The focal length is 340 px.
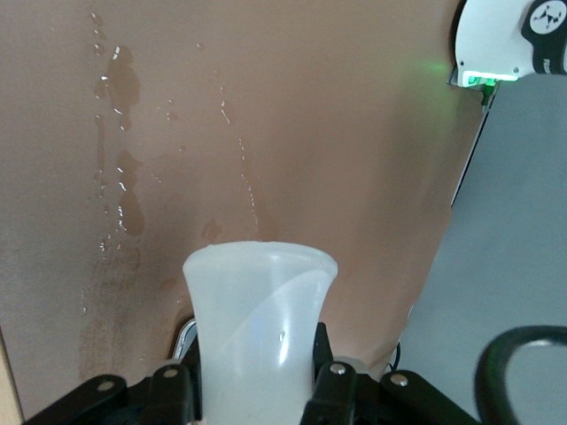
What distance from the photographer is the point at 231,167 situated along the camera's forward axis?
1.238ft

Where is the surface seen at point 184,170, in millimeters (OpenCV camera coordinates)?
(-101, -44, 343)

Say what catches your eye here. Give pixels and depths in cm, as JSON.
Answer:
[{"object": "whitish bottle", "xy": [260, 301], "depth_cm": 12.8}]

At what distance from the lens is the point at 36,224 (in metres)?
0.280

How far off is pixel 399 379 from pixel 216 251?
7.8cm

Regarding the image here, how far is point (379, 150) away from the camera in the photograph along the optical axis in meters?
0.535

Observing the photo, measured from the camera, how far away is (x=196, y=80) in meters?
0.313

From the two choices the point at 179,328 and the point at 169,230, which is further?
the point at 179,328

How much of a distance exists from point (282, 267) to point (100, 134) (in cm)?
23.2

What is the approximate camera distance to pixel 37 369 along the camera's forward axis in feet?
1.090

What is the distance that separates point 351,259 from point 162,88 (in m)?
0.436

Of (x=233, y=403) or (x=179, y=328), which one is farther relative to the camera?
(x=179, y=328)

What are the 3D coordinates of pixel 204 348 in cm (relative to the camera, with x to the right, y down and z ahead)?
(-3.2, 5.3, 13.6)

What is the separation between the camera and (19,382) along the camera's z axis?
32.7 centimetres

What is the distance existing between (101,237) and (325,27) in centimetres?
32.1

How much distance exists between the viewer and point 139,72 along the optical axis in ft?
0.925

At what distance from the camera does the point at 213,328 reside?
13.2 cm

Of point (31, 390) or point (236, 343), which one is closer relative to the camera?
point (236, 343)
